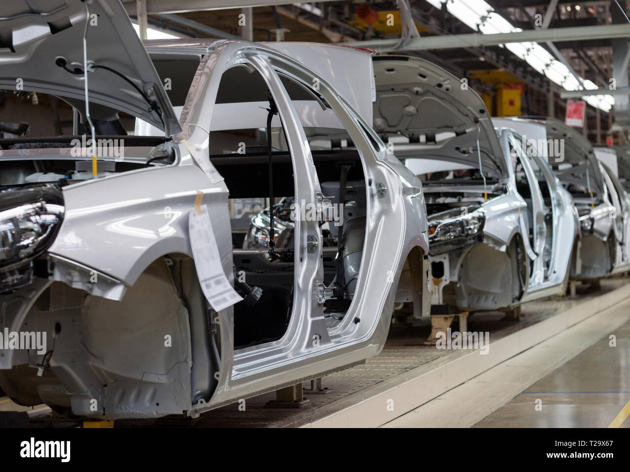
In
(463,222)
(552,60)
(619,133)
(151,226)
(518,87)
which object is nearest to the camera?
(151,226)

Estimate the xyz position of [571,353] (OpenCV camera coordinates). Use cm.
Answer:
(241, 111, 746)

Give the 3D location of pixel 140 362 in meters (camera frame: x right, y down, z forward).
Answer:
(-0.61, 0.44, 2.76)

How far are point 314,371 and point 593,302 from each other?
776 centimetres

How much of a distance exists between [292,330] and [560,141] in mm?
7822

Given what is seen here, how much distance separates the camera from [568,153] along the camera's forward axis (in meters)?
11.0

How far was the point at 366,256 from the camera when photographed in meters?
4.12

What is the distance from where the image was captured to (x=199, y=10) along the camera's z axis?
9401 mm

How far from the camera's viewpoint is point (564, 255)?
331 inches

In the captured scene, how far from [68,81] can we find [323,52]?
5.82 feet

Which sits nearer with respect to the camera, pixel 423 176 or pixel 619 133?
pixel 423 176

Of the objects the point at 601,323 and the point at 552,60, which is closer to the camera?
the point at 601,323

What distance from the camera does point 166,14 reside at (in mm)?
10184

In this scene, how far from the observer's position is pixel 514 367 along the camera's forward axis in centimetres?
664

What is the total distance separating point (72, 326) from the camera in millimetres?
2687

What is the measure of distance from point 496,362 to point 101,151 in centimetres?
461

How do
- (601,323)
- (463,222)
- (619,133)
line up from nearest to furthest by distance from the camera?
(463,222) < (601,323) < (619,133)

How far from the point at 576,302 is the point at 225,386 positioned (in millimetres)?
8103

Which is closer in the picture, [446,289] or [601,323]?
[446,289]

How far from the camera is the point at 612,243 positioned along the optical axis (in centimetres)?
1123

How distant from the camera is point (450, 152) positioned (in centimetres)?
738

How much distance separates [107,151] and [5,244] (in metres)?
0.83

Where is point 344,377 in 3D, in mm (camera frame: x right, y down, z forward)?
(183, 887, 4980)
